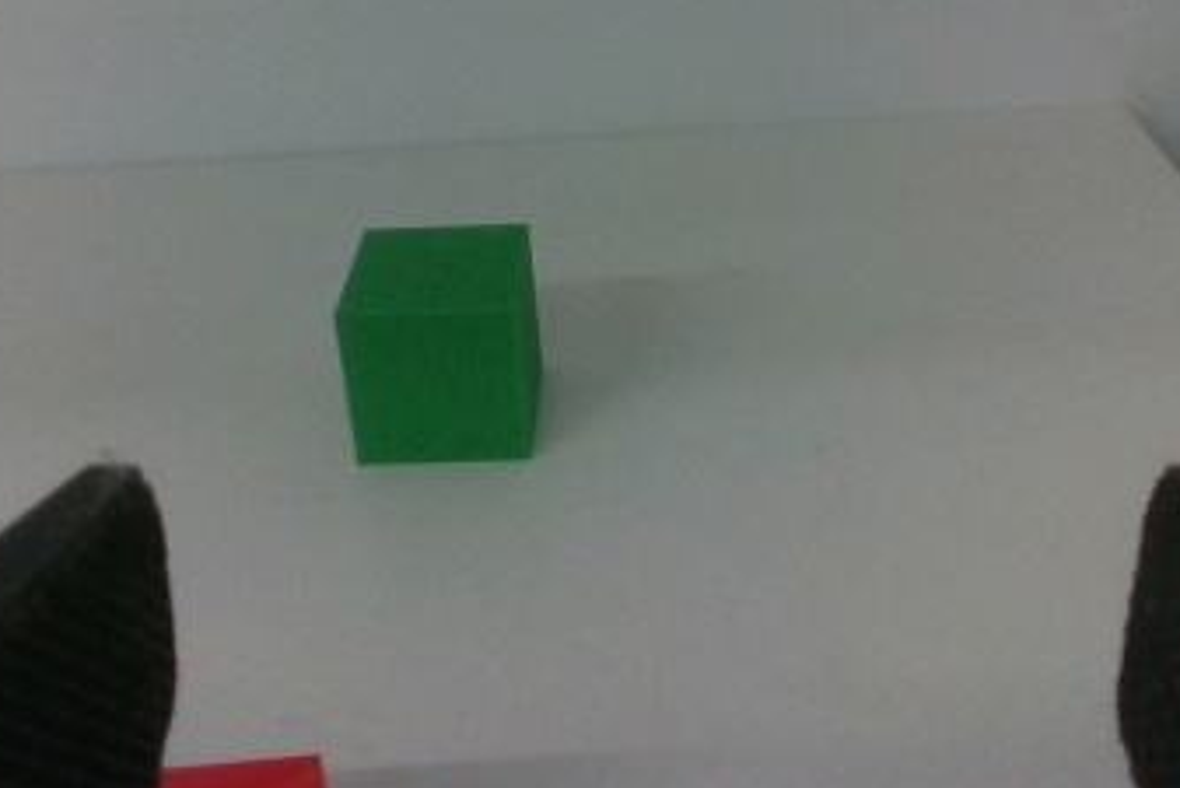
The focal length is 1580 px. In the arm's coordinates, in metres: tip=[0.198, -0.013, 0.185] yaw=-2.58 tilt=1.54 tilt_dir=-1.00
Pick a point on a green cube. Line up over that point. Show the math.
Green cube: at (435, 348)
Where the gripper would land: below the image
Offset right in the image ≈ -0.052 m
Offset up in the image ≈ 0.286 m
Image right, in the arm's axes = (cos(yaw), sin(yaw)) = (cos(-2.58), sin(-2.58)) = (-0.846, -0.533)
Image up, in the arm's axes = (-sin(yaw), cos(yaw)) = (0.533, -0.846)
Move = offset right × image right + offset up × image up = -0.052 × (-0.846, -0.533) + 0.286 × (0.533, -0.846) = (0.196, -0.214) m
Target = tip + move = (0.198, -0.013) + (0.196, -0.214) = (0.394, -0.227) m
Distance to move = √(0.196² + (-0.214)²) = 0.290 m
Lined up to begin with (within 0.02 m)? 0.290 ≥ 0.02, so no
